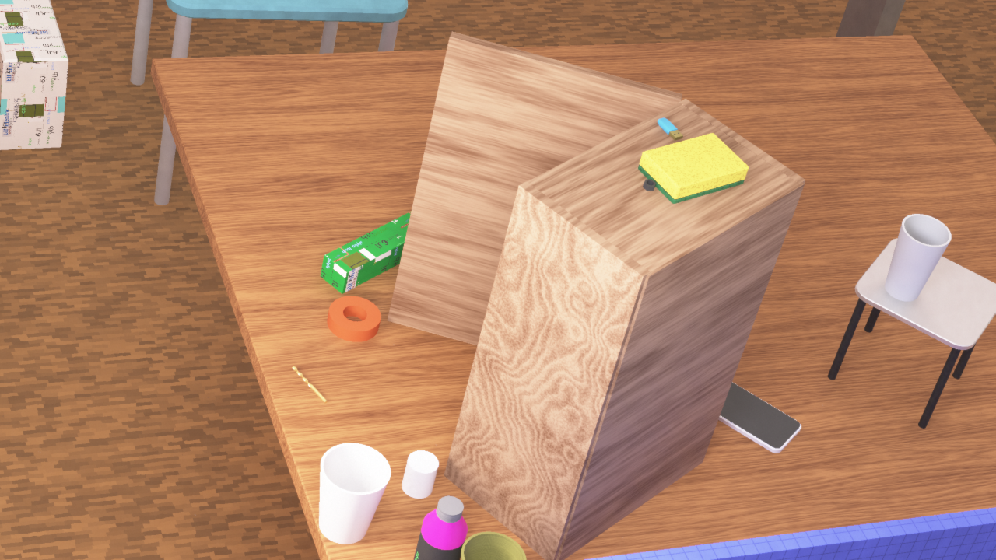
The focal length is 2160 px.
the roll of tape @ x=350, y=327 grip opening ... 0.2 ft.
estimated 3D distance, the roll of tape @ x=350, y=327 to the bottle @ x=443, y=532 ... 1.4 ft.
